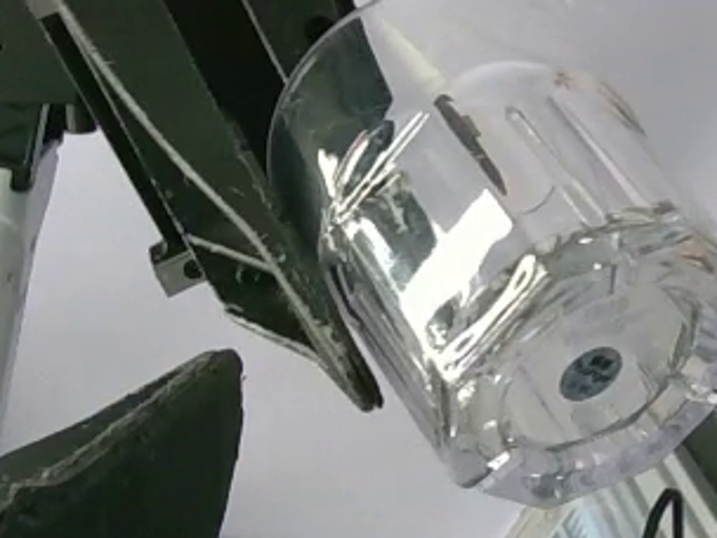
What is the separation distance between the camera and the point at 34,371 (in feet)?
2.414

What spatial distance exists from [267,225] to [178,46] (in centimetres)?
4.6

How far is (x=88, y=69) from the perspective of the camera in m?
0.239

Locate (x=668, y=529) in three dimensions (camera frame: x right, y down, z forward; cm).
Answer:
(21.4, 18.2, 61.9)

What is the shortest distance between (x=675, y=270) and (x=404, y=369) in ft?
0.173

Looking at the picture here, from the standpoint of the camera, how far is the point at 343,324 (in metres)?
0.192

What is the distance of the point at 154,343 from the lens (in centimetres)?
72.7

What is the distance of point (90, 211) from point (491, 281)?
1.886ft

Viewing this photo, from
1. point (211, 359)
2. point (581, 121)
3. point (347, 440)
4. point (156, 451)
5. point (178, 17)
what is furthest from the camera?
point (347, 440)

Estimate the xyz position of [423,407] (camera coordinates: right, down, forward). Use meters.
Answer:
(0.012, 0.025, 0.168)

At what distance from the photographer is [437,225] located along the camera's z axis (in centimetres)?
16.4

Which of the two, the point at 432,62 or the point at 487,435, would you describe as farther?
the point at 432,62

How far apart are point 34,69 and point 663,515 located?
0.510 meters

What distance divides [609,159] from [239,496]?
67.2 centimetres

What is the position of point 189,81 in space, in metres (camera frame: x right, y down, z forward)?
(-0.036, -0.041, 0.211)

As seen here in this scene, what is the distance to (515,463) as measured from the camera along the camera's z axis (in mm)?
166

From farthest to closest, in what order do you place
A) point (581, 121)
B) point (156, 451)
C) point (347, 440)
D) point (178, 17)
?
1. point (347, 440)
2. point (178, 17)
3. point (581, 121)
4. point (156, 451)

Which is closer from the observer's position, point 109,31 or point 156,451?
point 156,451

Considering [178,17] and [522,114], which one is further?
[178,17]

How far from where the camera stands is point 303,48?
214 millimetres

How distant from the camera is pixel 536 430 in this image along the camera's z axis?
164 millimetres

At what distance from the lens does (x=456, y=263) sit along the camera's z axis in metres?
0.158
